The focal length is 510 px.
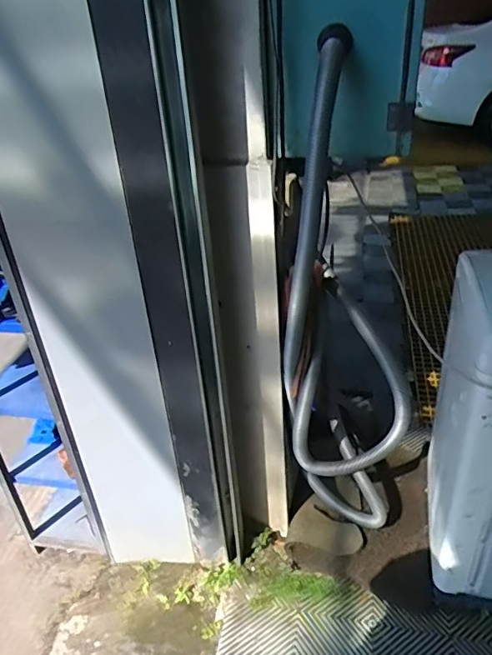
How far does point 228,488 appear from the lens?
4.654 ft

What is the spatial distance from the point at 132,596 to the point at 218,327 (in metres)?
0.855

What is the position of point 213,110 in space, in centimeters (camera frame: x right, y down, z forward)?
(-6.2, -41.1, 97.4)

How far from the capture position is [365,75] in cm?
96.9

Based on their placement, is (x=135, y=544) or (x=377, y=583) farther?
(x=135, y=544)

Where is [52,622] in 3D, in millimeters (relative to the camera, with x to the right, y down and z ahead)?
(-558, 855, 1487)

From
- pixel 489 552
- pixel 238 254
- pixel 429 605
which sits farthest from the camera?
pixel 429 605

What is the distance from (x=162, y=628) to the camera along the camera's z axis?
1.388m

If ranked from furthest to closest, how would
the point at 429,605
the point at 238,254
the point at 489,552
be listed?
the point at 429,605 > the point at 489,552 > the point at 238,254

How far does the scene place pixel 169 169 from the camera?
3.108ft

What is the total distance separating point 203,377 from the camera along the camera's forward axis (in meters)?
1.258

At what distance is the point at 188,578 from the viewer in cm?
148.2

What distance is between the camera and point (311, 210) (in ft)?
3.163

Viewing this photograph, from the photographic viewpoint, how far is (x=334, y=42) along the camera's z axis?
0.910 m

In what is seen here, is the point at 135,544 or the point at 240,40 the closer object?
the point at 240,40

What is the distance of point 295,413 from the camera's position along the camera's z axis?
50.73 inches

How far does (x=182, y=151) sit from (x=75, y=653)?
4.349 feet

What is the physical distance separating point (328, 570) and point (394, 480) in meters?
0.407

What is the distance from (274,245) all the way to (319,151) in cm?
24.6

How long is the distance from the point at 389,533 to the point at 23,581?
1.144 m

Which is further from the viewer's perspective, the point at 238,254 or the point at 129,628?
the point at 129,628

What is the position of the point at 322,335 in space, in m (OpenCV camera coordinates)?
(0.183, 0.019, 1.231)

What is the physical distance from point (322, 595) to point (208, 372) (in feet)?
2.332
